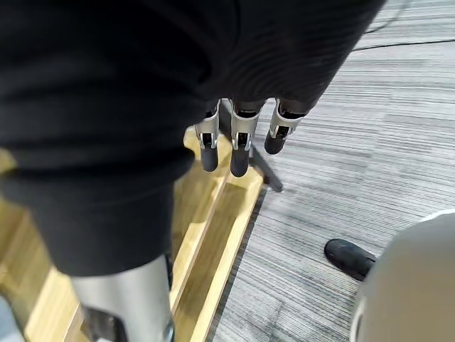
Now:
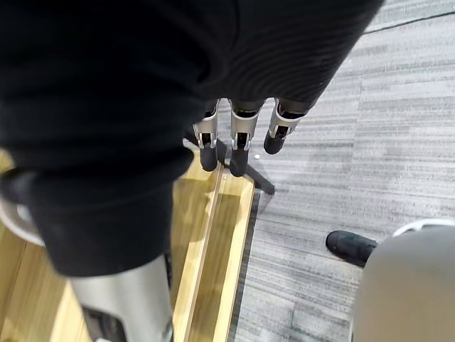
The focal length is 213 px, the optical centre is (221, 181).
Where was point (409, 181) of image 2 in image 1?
[420, 201]
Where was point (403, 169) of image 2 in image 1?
[416, 188]
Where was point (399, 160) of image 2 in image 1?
[414, 179]
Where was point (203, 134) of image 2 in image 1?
on the gripper
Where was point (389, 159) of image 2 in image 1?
[405, 176]
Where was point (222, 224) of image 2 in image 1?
[224, 213]
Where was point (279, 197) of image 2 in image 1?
[285, 196]
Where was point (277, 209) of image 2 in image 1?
[281, 208]
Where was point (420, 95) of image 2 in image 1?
[449, 117]
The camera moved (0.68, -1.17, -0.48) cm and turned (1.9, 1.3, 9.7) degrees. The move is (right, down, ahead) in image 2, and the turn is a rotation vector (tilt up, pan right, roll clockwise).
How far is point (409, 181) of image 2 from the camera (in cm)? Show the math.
Same point in image 1: (420, 201)
Lens distortion: small
With the camera's turn undone = (420, 201) rotated by (-1.9, -1.3, -9.7) degrees = (412, 175)
Disparity in y = 175 - 181 = -6 px, too small to triangulate
Estimated depth ≈ 46.2 cm
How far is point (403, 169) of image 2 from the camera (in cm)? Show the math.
Same point in image 1: (416, 188)
Lens distortion: small
With the camera's turn undone = (416, 188) rotated by (-1.9, -1.3, -9.7) degrees = (406, 163)
Disparity in y = 163 - 169 = -6 px, too small to triangulate
Estimated depth ≈ 47.2 cm
